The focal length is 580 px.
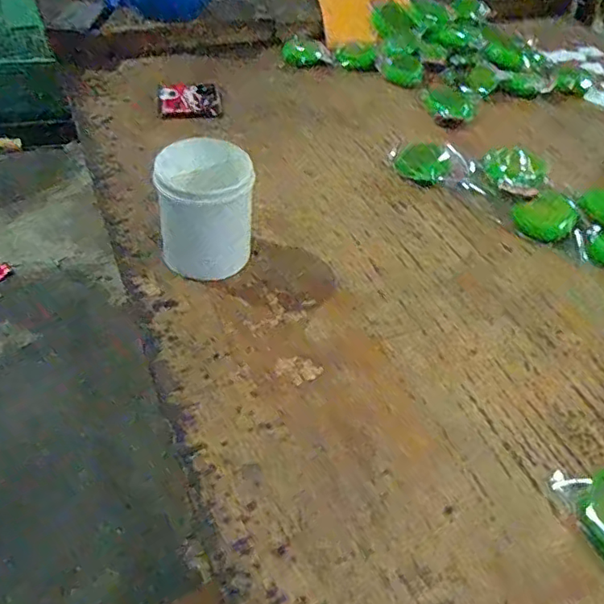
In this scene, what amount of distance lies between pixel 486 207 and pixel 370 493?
0.47 meters

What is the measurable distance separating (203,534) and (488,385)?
1.067 feet

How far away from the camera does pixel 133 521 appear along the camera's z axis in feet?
1.56

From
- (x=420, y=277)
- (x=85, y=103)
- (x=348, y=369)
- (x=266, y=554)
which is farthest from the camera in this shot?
(x=85, y=103)

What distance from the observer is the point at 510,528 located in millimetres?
500

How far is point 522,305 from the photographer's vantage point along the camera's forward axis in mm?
696

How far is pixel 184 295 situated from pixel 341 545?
0.32 m

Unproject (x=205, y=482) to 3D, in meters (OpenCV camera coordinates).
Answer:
(-0.084, 0.157, 0.506)

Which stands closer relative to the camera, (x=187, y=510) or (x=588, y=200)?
(x=187, y=510)

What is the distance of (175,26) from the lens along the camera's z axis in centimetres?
104.2

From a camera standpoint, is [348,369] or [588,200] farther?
[588,200]

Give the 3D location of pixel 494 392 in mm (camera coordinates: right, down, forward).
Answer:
(202, 95, 604)

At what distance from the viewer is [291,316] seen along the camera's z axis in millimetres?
654

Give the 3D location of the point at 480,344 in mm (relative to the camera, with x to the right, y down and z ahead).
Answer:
(201, 47, 650)

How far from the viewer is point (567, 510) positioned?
512 millimetres

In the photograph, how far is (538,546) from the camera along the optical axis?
491mm

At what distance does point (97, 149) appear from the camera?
2.692ft

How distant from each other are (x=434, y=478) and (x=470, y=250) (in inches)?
13.44

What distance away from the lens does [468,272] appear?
727mm

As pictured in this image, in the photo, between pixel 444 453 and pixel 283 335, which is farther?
pixel 283 335

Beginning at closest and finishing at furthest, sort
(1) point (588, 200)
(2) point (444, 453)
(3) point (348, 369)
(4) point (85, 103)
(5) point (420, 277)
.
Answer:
(2) point (444, 453)
(3) point (348, 369)
(5) point (420, 277)
(1) point (588, 200)
(4) point (85, 103)

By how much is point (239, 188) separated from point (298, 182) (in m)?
0.24

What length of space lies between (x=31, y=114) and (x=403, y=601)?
1.04 metres
